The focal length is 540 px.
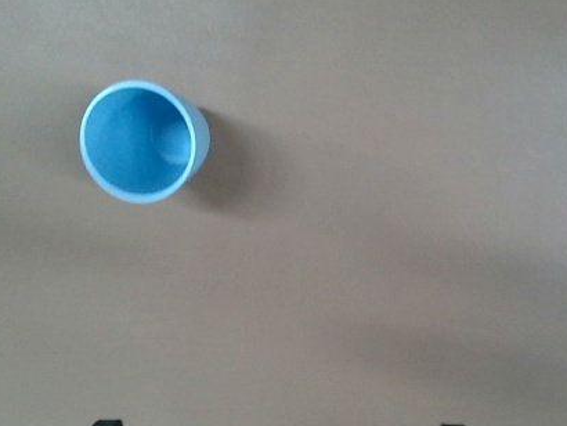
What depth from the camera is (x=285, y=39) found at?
446 mm

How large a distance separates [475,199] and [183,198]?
10.02 inches

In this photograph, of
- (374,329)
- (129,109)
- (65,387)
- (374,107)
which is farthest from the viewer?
(65,387)

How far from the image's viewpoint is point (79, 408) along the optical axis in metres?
0.52

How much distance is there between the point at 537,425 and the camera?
489mm

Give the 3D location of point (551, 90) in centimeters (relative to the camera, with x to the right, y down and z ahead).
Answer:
(22.3, -10.2, 43.5)

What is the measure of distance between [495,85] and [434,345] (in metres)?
0.24

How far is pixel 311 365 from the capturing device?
0.50 meters

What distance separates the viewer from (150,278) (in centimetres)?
49.2

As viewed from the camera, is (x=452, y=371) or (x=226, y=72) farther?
(x=452, y=371)

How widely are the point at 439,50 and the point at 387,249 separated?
173 mm

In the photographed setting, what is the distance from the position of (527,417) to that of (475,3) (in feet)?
1.24

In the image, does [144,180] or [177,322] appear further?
[177,322]

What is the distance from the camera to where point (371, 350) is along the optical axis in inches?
19.23

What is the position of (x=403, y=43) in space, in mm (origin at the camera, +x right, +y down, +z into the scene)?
(98, -138, 439)

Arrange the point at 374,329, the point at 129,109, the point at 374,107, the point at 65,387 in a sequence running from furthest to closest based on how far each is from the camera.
the point at 65,387 > the point at 374,329 > the point at 374,107 > the point at 129,109

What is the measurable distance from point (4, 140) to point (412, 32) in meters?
0.36

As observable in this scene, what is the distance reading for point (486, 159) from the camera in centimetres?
45.0

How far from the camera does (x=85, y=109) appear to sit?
18.51 inches

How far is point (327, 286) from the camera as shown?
48.1 cm

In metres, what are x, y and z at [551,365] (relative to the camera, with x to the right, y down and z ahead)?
(0.251, 0.143, 0.478)

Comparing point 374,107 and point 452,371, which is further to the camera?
point 452,371

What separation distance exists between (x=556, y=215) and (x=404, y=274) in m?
0.14
